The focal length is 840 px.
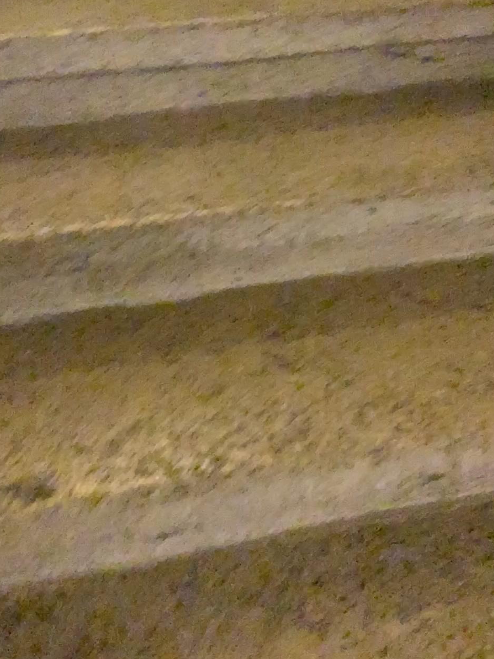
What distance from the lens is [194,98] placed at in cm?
140

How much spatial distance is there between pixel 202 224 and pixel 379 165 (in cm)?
29

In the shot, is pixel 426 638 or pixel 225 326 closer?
pixel 426 638

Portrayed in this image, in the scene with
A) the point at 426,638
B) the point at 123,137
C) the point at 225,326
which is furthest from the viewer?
the point at 123,137

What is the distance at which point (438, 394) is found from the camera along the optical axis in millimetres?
1055

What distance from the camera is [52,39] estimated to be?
129cm

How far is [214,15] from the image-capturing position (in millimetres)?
1346

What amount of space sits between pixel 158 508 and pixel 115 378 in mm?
201

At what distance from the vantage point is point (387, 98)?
56.6 inches

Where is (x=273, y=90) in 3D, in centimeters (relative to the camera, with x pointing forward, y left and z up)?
(140, -4, 41)

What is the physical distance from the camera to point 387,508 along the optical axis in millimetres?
1087

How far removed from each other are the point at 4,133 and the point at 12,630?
0.78m

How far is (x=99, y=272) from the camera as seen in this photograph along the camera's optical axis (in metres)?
1.17

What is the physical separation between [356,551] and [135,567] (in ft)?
0.90

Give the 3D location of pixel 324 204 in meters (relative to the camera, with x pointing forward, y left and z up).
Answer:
(1.17, -0.11, 0.18)

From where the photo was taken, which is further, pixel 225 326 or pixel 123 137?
pixel 123 137

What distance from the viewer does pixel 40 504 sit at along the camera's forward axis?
939 mm

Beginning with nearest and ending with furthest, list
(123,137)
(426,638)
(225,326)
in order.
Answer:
(426,638)
(225,326)
(123,137)

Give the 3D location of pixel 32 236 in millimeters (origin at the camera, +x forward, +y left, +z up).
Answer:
(1108, 285, 124)

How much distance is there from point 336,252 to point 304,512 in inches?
15.6

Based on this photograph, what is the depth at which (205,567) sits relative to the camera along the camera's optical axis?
105cm

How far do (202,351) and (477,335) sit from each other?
1.25 ft
